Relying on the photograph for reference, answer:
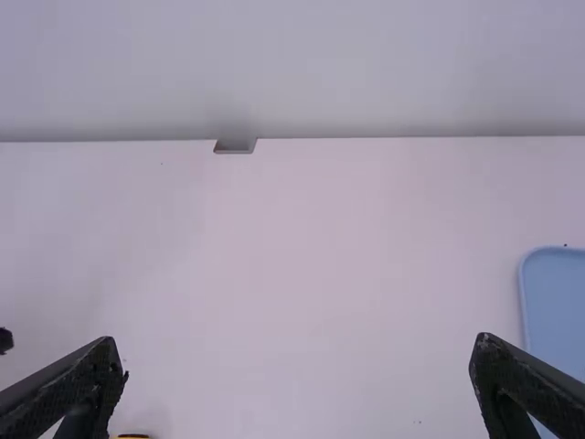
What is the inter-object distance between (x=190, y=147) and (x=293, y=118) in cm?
16.8

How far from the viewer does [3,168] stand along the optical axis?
0.614 m

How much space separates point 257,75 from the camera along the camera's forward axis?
48.1 cm

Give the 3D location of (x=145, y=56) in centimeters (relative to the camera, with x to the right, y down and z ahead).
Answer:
(-20.2, -22.8, 48.5)

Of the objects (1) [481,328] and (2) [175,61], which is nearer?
(1) [481,328]

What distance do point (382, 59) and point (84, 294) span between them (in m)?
0.464

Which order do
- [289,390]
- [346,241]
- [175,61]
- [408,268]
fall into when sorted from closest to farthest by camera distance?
[289,390] < [408,268] < [346,241] < [175,61]

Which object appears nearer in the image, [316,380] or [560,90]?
[316,380]

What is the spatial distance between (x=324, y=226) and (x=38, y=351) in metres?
0.358

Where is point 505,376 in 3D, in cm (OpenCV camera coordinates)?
(4.7, 3.4, 7.8)

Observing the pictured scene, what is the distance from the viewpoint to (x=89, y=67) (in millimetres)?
515

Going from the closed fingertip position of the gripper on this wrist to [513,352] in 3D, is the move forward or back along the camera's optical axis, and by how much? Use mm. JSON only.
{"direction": "back", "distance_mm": 17}

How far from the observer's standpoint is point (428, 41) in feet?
1.332

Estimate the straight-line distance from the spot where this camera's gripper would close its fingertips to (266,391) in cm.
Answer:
27.6

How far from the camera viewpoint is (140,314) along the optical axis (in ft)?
1.343

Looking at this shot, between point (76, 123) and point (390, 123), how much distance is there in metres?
0.527

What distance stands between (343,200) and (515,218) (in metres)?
0.195

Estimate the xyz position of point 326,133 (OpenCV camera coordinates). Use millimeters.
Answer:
(50, -136, 544)

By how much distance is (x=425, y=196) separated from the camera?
434 millimetres

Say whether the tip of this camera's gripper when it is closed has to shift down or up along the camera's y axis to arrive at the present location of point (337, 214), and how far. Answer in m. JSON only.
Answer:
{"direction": "up", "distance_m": 0.046}

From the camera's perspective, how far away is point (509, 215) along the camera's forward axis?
0.400 meters

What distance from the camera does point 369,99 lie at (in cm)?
48.2

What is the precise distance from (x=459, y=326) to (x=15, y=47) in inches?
26.70

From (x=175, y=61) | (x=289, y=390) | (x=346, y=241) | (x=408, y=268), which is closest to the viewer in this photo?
(x=289, y=390)

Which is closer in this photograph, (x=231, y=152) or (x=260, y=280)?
(x=260, y=280)

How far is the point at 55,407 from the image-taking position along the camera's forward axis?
2.81 inches

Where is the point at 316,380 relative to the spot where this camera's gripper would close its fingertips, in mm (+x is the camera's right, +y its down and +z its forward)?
(21, 114, 243)
